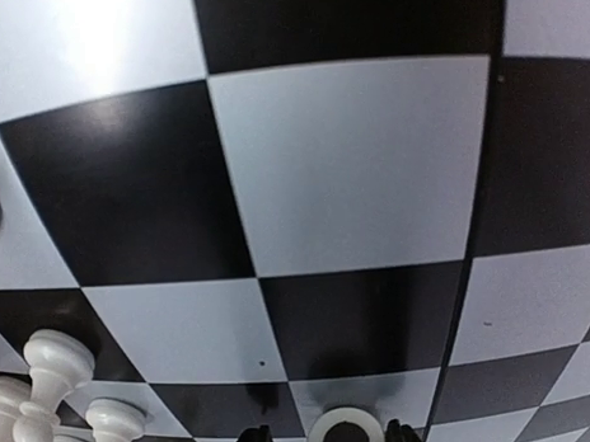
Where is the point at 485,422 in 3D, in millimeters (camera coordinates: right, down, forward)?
(52, 56, 103)

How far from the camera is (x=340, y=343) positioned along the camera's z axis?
0.07 meters

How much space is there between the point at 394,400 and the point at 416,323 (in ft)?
0.10

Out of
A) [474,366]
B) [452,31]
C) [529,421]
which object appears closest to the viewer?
[452,31]

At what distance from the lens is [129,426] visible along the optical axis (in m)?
0.09

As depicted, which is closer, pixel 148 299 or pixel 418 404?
pixel 148 299

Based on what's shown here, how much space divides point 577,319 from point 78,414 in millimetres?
128

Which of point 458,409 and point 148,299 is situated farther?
point 458,409

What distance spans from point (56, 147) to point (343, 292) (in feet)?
0.15

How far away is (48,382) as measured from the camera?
0.238 feet

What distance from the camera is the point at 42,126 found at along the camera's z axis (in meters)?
0.05

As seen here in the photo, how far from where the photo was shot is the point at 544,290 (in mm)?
66

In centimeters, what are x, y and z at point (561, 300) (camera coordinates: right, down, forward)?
(4.9, 1.5, 6.8)

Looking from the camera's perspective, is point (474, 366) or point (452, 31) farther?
point (474, 366)

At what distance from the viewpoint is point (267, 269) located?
6.4cm

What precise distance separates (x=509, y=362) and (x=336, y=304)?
0.146 ft

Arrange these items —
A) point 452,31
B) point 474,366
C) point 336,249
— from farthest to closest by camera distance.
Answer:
point 474,366 > point 336,249 > point 452,31

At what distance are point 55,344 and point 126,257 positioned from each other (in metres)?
0.03

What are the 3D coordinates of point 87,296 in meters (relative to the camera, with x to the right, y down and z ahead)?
(-0.036, 0.013, 0.069)

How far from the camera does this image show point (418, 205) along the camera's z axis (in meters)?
0.06

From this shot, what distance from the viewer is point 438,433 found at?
10.6 centimetres

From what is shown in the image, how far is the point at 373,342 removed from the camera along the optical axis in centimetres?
7.5

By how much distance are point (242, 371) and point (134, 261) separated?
3.4 cm
